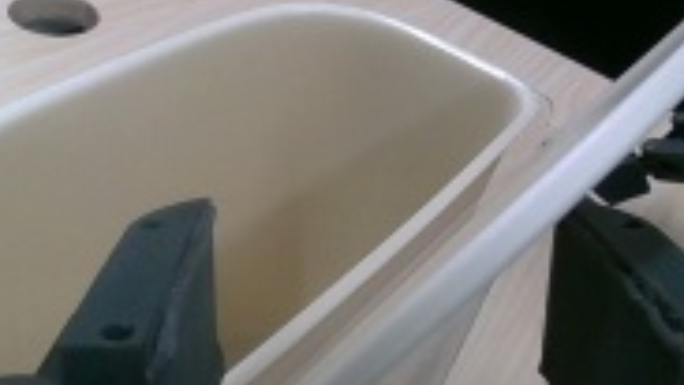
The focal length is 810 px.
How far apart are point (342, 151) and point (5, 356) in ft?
0.356

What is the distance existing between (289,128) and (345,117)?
0.016 meters

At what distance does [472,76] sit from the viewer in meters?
0.219

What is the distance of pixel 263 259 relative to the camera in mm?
251

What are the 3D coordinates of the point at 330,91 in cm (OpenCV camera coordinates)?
(-0.4, -2.8, 23.1)

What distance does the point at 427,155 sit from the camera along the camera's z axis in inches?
8.94

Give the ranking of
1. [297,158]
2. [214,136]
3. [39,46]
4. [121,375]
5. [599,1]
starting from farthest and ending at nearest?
[599,1] → [39,46] → [297,158] → [214,136] → [121,375]

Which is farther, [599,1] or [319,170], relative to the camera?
[599,1]

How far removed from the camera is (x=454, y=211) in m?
0.180

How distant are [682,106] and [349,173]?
0.778 feet

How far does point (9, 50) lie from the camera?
41.6 centimetres

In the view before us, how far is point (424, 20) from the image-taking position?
21.77 inches

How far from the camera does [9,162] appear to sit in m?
0.159

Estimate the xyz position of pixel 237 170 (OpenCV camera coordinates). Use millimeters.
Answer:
(-29, -6, 225)

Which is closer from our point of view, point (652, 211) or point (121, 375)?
point (121, 375)

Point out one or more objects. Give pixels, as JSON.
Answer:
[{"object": "cream lid", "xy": [558, 188]}]

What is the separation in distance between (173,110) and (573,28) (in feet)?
2.649

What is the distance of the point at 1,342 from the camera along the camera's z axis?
17.1cm
